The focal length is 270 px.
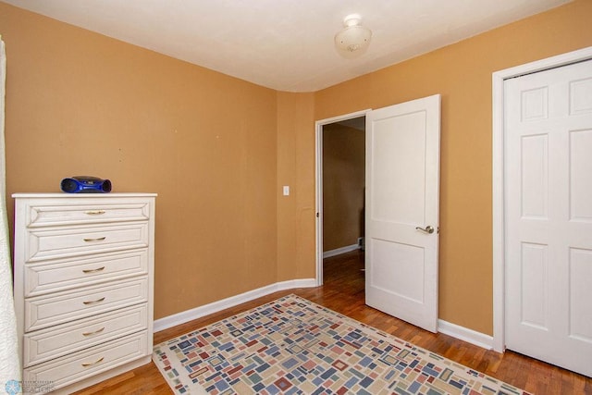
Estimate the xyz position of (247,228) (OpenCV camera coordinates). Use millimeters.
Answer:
(-558, 351, 3117)

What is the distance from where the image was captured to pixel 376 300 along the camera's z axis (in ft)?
9.27

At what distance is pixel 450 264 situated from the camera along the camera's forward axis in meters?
2.35

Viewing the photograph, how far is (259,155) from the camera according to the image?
10.5ft

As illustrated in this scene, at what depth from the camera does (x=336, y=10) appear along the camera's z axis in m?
1.88

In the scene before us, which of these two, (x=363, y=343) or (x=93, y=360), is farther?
(x=363, y=343)

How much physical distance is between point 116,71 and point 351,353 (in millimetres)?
2934

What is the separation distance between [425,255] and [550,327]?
909 millimetres

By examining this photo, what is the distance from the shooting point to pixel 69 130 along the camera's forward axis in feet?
6.66

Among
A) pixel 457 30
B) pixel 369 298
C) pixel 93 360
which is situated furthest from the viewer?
pixel 369 298

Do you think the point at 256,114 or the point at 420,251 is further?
the point at 256,114

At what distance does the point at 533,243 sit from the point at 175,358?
9.12 ft

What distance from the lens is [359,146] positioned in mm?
5754

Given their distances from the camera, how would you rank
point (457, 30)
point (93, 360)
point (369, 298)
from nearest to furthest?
point (93, 360)
point (457, 30)
point (369, 298)

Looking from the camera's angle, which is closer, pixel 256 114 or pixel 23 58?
pixel 23 58

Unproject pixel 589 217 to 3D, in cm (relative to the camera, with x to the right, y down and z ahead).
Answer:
(191, 13, 176)

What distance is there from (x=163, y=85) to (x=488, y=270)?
3187 millimetres

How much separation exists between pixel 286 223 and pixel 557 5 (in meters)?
2.97

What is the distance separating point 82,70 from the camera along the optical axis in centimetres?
207

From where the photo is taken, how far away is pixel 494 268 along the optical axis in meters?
2.11

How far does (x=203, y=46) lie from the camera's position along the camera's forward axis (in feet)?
7.73

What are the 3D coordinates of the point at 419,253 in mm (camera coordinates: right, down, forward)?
(1116, 510, 2453)

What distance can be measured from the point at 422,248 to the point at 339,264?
2.29 metres
